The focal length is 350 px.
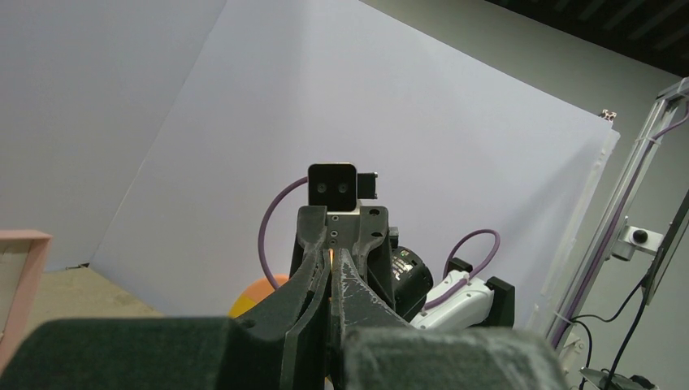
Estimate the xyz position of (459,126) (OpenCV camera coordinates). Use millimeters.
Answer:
(266, -175, 845)

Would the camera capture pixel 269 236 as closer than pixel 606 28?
Yes

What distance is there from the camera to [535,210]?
82.4cm

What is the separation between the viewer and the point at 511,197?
82.8 centimetres

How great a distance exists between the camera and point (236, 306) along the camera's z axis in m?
0.682

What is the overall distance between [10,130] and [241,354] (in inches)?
31.75

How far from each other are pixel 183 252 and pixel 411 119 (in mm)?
651

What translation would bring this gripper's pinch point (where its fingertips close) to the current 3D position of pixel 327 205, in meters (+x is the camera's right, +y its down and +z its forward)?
(-0.012, -0.019, 0.150)

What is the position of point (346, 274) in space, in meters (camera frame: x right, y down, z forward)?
(-0.001, 0.024, 0.110)

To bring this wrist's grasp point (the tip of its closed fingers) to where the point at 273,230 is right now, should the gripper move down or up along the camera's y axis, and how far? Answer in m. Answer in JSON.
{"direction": "down", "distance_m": 0.052}

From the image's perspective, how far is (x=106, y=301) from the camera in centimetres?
75.5

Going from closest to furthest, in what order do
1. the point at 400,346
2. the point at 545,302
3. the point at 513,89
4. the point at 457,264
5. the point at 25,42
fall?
the point at 400,346, the point at 457,264, the point at 25,42, the point at 545,302, the point at 513,89

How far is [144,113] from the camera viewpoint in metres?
0.834

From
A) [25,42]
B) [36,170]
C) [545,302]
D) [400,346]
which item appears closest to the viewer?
[400,346]

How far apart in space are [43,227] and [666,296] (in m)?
2.616

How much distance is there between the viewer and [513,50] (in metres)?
1.993

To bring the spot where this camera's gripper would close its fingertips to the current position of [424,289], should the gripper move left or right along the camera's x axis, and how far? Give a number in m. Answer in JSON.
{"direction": "right", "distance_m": 0.079}

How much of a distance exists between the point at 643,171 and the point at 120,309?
113.7 centimetres

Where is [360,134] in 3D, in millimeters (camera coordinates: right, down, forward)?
(26, -156, 856)

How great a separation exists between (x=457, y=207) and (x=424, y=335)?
0.836m

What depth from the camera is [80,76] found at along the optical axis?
65.7 cm

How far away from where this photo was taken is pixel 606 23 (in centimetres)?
192.8

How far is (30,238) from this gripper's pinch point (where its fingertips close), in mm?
395

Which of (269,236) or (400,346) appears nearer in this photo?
(400,346)

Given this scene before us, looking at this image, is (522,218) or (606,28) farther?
(606,28)

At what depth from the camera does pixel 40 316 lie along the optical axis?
61.8 centimetres

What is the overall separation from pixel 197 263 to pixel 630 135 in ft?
7.367
